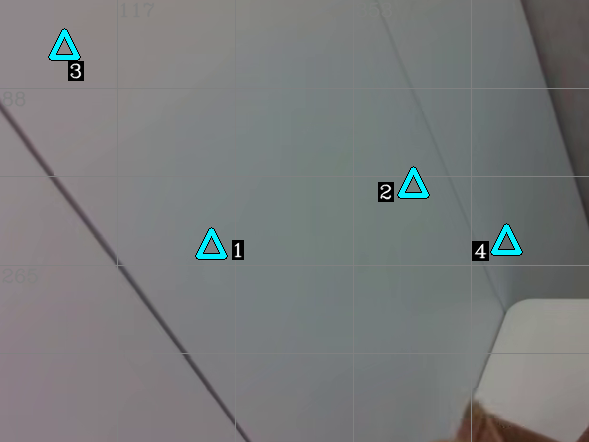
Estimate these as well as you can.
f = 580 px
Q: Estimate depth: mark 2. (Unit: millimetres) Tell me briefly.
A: 590 millimetres from the camera.
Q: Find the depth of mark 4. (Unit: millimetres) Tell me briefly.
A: 755 millimetres.
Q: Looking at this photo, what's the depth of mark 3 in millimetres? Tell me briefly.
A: 321 millimetres from the camera.
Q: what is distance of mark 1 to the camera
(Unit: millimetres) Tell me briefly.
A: Maybe 390 millimetres.
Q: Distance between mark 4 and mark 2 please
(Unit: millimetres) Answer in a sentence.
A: I'd say 235 millimetres.
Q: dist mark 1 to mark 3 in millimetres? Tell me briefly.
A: Roughly 150 millimetres.
